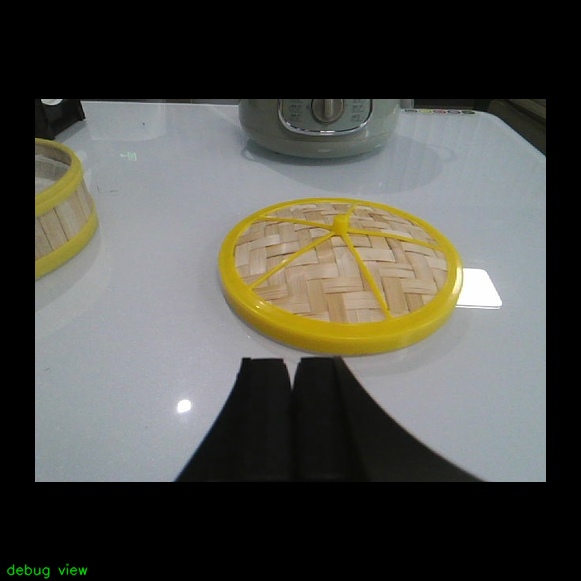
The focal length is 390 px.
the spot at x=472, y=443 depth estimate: 24.2 cm
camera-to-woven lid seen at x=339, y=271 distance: 32.2 cm
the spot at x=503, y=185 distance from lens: 52.8 cm
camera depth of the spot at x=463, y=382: 27.8 cm
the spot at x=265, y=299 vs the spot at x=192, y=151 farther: The spot at x=192, y=151
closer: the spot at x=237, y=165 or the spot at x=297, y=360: The spot at x=297, y=360
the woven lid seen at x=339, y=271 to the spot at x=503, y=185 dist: 34.2 cm
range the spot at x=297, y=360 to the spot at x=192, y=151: 43.5 cm
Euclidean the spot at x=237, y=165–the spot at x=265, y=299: 32.0 cm
